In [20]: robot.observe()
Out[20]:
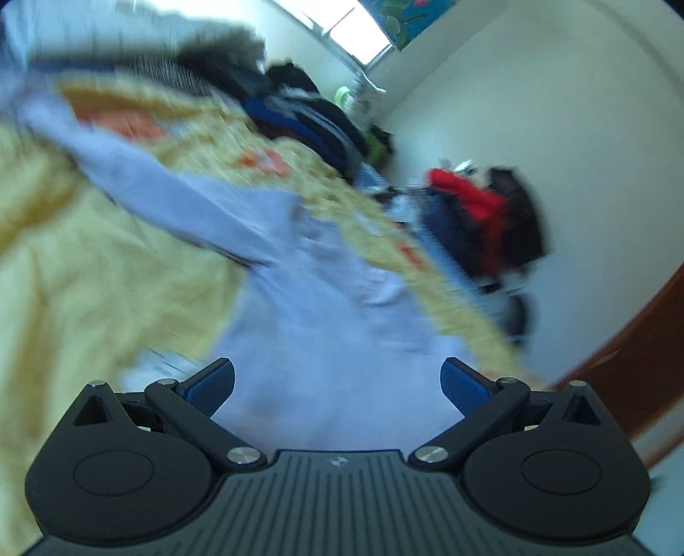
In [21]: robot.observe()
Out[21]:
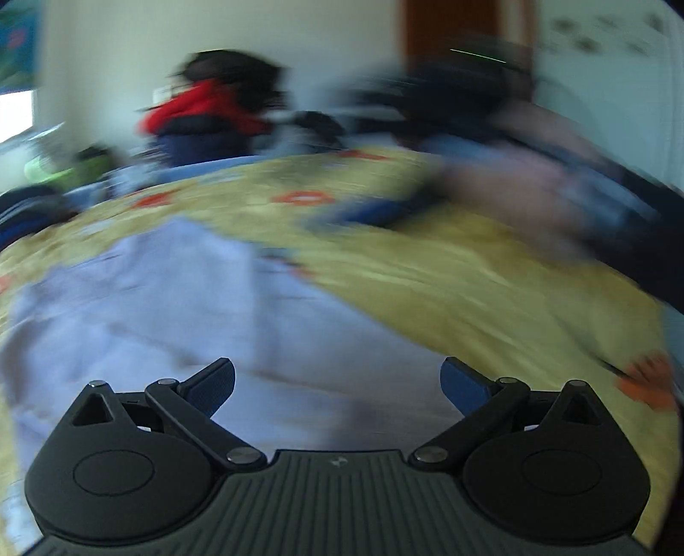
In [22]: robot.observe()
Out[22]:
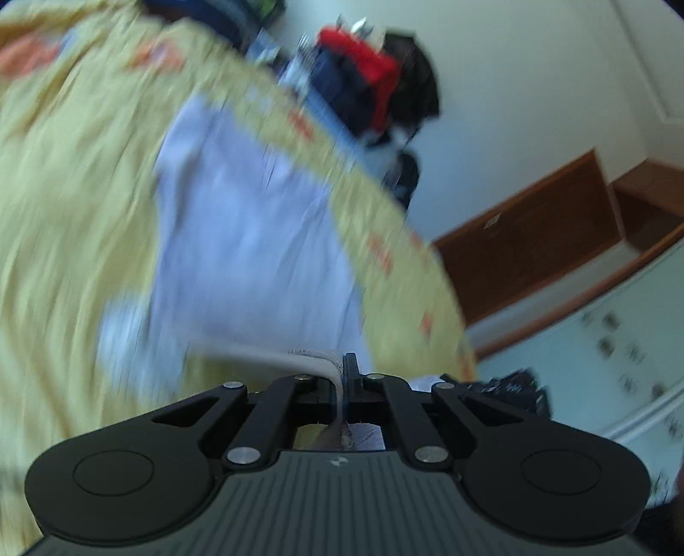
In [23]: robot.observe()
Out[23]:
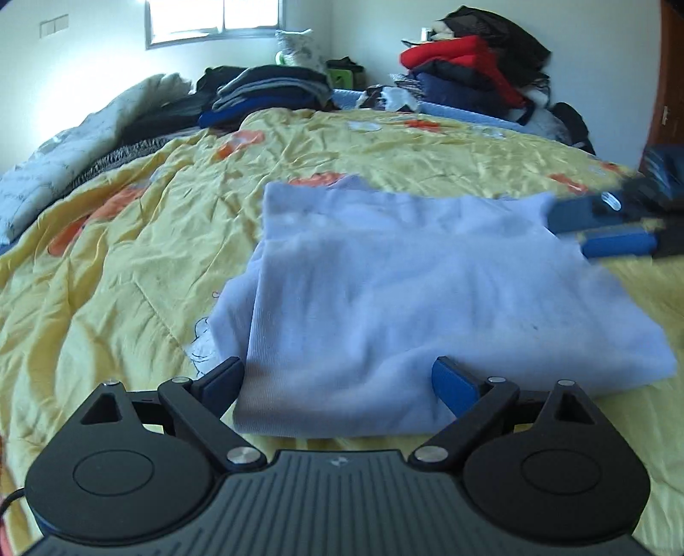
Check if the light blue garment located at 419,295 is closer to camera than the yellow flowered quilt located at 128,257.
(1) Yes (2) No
1
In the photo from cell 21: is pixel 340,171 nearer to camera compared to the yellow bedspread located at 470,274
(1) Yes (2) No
2
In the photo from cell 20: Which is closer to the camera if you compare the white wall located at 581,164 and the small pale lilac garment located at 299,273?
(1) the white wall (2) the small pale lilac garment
2
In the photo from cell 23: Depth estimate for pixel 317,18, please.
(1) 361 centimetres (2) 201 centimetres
2
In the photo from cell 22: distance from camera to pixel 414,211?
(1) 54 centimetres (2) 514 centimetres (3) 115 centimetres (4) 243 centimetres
4
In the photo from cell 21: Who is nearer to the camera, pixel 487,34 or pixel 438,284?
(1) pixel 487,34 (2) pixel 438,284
2
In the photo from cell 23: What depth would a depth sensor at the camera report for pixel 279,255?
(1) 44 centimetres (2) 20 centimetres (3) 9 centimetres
2
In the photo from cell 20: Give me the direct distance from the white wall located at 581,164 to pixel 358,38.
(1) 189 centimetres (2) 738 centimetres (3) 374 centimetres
1
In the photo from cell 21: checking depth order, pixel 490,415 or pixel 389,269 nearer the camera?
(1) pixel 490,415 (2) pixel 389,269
1
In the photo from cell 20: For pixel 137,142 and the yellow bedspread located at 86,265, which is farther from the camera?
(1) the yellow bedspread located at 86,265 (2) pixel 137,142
2
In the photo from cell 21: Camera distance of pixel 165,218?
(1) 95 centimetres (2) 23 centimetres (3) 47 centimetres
3
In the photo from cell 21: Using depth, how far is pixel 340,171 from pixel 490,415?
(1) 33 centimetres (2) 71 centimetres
2
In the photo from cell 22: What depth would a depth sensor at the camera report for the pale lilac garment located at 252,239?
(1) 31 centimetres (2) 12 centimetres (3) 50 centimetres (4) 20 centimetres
1
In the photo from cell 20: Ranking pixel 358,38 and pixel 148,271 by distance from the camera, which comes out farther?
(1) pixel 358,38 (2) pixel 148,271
1
